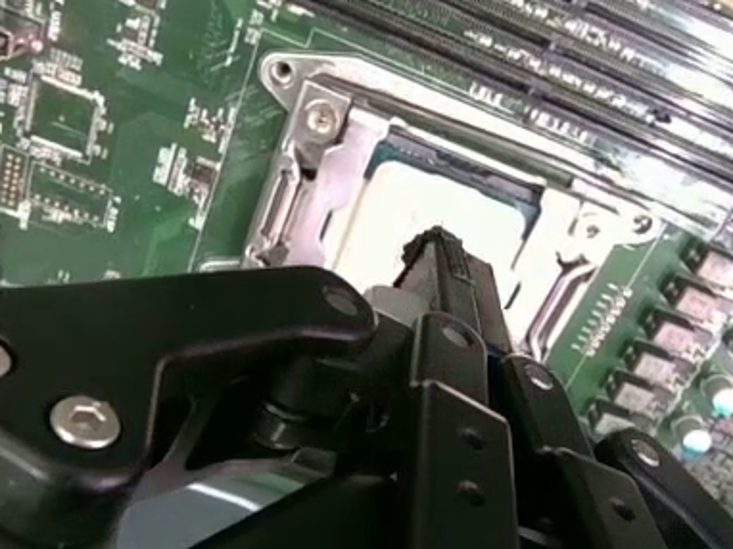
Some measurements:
Between the surface at (329, 2) and the surface at (492, 405), the one that lies farther from the camera is the surface at (329, 2).
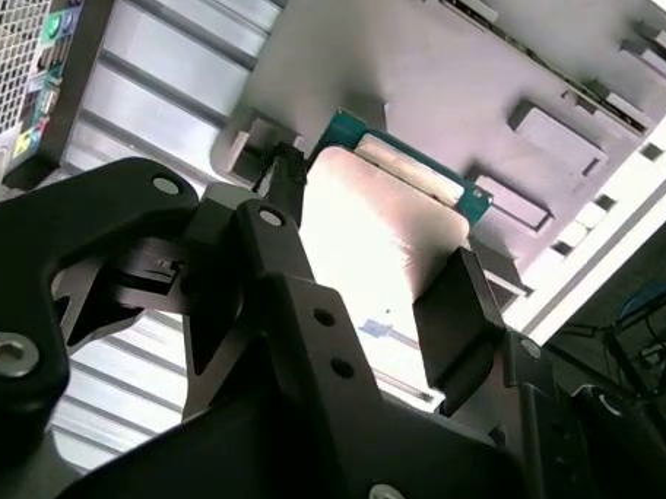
Between the surface at (228, 226) and the surface at (47, 188), the one that lies farther from the camera is the surface at (228, 226).
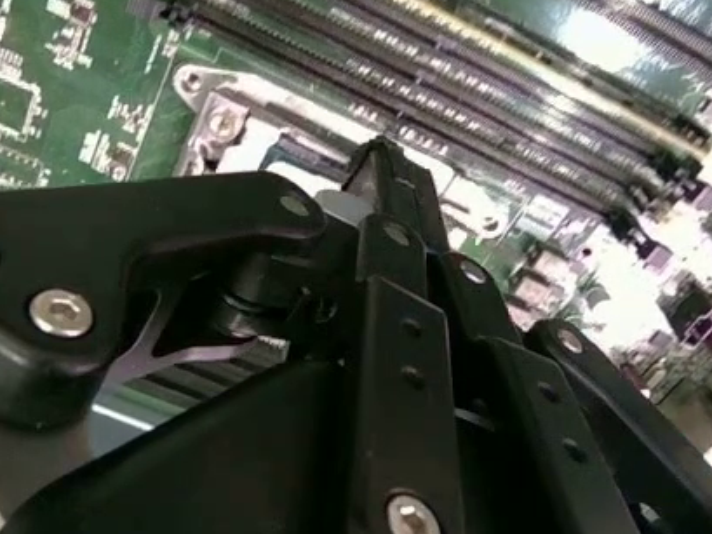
Between the surface at (361, 505) and the surface at (4, 181), the one that lies farther from the camera is the surface at (4, 181).
